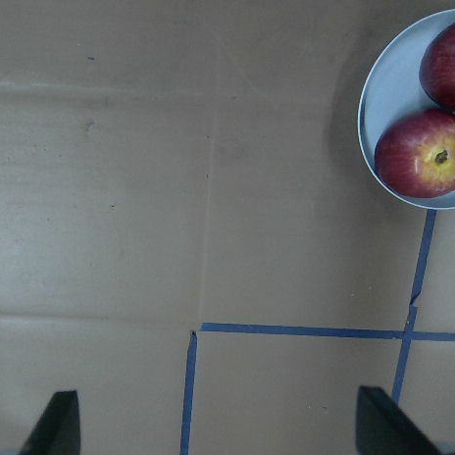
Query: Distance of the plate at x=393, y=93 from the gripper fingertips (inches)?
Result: ~15.0 in
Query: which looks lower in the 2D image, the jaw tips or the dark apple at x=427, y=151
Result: the jaw tips
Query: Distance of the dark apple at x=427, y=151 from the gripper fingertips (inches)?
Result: ~12.8 in
